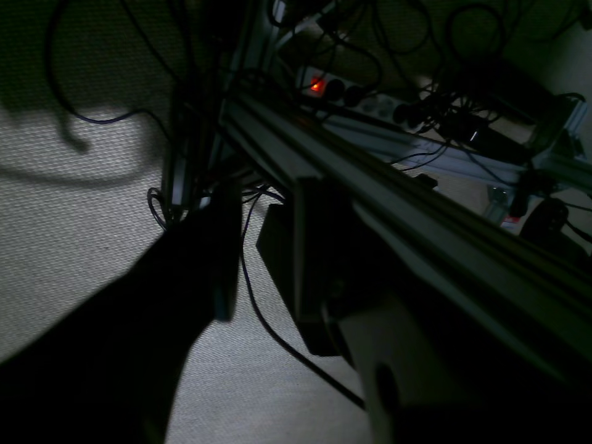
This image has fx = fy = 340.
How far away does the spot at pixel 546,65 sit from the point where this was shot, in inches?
~29.8 inches
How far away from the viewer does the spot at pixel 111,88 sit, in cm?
~51.2 centimeters
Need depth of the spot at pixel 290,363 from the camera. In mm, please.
~982 millimeters
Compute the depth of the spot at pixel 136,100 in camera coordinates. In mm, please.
~531 millimeters
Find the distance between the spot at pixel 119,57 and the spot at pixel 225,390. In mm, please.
~862 millimeters
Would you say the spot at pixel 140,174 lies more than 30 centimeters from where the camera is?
yes
